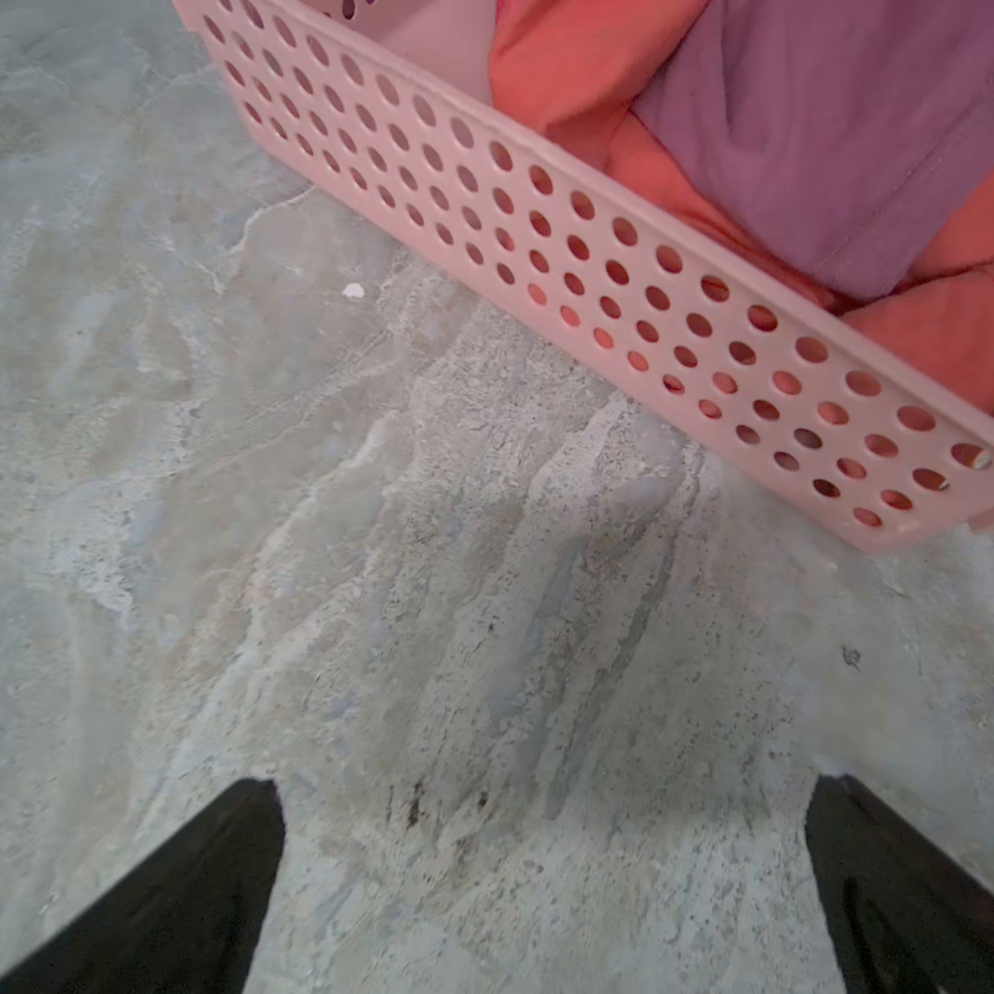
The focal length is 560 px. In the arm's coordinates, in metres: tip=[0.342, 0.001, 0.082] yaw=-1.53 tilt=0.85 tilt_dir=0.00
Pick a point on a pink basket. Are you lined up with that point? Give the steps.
Pink basket: at (672, 345)
Spot straight below the gripper: (524, 775)
Error right in the picture: about 0.046 m
Error up in the picture: about 0.120 m
Picture right, in the arm's axes = (cos(yaw), sin(yaw)) = (cos(-1.53), sin(-1.53)) = (0.041, -0.999)
Picture up, in the arm's axes = (-sin(yaw), cos(yaw)) = (0.999, 0.041)
Move = error right * picture right + error up * picture up = 0.046 * (0.041, -0.999) + 0.120 * (0.999, 0.041) = (0.122, -0.041) m
Target = tip + move = (0.342, 0.001) + (0.122, -0.041) = (0.464, -0.040) m
Distance to move = sqrt(0.122^2 + (-0.041)^2) = 0.129 m
Lined up (within 0.02 m)? 0.129 >= 0.02, so no
